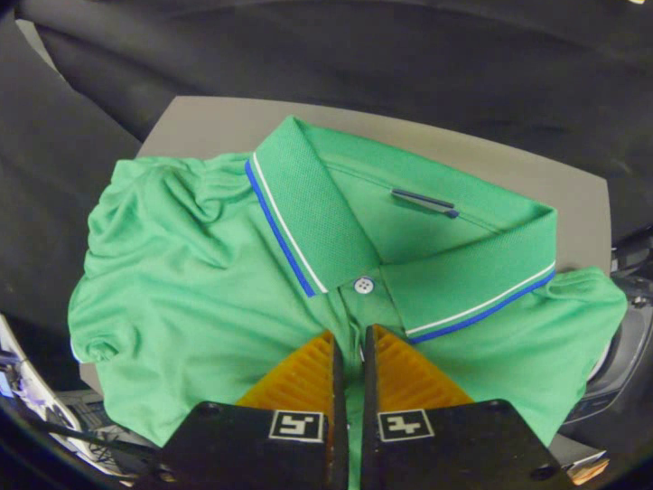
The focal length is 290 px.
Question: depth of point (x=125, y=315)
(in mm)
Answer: 180

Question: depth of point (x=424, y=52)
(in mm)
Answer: 375

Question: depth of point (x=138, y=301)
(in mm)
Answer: 181

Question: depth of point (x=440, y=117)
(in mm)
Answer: 579

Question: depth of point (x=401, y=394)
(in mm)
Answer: 87

